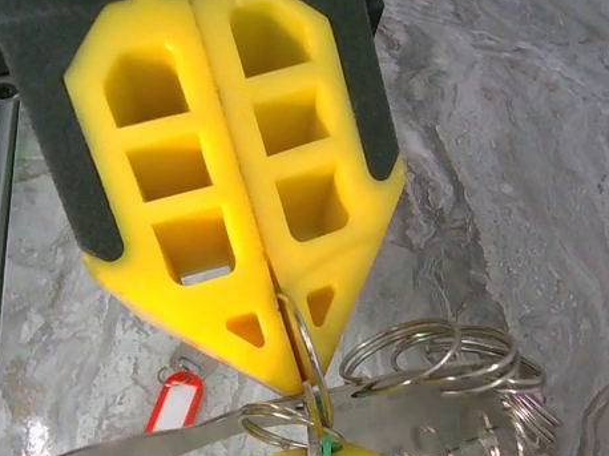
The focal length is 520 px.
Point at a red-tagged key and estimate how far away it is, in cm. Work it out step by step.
Location: (181, 395)
Edges: (167, 429), (191, 372)
Size in pixels = √((191 - 167)² + (429 - 372)²) = 62 px
Actual size ≈ 3.2 cm
Distance = focal length · actual size / size in pixels = 520 · 3.2 / 62 = 26.8 cm
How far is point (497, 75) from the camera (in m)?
0.505
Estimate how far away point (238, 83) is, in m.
0.075
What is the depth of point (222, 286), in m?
0.078
